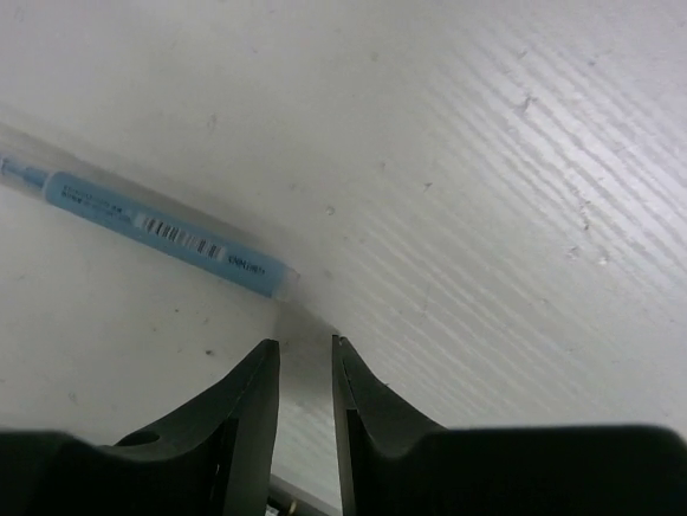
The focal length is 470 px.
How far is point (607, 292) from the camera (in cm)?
13.9
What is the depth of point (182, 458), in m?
0.06
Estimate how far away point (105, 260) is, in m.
0.15
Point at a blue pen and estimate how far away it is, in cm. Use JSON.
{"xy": [186, 242], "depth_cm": 14.7}
